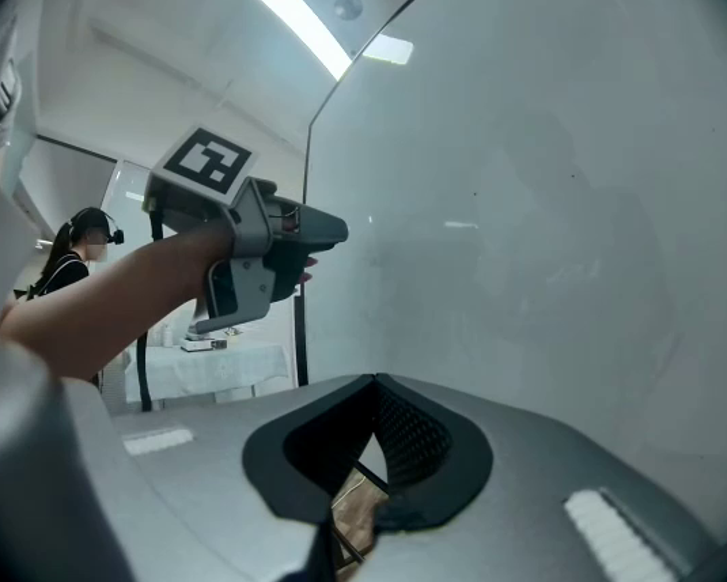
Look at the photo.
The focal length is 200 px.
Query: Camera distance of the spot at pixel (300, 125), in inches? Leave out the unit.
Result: 79.5
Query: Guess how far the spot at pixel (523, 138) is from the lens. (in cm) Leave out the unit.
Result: 11.4
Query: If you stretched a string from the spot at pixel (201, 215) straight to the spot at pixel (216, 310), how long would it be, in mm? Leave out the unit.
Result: 93
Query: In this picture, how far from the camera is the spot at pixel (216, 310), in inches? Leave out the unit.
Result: 5.5
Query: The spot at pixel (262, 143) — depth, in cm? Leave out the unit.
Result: 220.8
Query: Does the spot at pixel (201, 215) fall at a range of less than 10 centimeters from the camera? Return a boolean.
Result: False
